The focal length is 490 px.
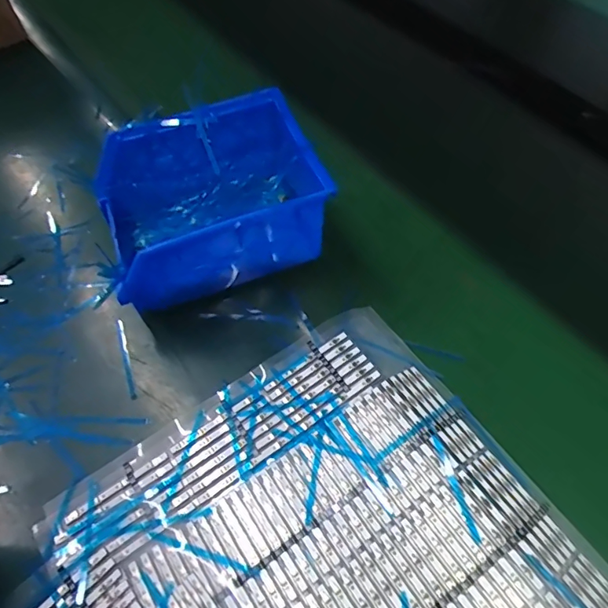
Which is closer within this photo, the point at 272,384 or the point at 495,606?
the point at 495,606

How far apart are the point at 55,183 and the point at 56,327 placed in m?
0.149

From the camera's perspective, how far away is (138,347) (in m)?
0.317

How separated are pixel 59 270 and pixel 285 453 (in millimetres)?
215

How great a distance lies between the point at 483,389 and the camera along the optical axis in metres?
0.516

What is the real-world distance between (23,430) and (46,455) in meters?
0.023

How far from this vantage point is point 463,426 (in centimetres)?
28.1

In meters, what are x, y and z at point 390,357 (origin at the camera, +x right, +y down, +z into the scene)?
(0.054, 0.033, 0.306)

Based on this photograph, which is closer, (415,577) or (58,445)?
(415,577)

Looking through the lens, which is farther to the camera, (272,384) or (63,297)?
(63,297)

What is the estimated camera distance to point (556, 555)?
0.239 metres

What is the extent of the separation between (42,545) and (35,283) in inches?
7.01

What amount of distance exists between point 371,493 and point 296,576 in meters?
0.055

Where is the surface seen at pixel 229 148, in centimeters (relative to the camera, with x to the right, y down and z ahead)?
(-5.3, -11.1, 34.9)

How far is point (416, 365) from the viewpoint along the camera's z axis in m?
0.310

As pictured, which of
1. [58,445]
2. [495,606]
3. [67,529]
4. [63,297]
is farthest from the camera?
[63,297]

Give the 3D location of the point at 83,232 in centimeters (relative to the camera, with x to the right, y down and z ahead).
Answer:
(-16.9, -5.5, 37.7)

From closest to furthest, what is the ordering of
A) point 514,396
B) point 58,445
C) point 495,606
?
point 495,606 → point 58,445 → point 514,396

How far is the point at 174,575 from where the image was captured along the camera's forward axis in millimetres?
244

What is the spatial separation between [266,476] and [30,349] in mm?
181

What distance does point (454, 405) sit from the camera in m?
0.288

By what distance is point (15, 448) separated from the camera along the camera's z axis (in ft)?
0.941

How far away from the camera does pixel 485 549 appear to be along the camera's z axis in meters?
0.239
